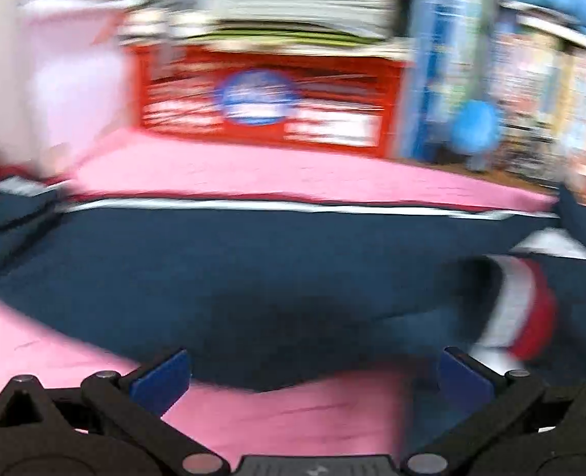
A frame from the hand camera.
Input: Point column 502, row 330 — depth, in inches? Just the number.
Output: 6.8
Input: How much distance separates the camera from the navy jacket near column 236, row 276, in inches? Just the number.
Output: 9.8
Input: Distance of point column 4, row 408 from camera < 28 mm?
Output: No.
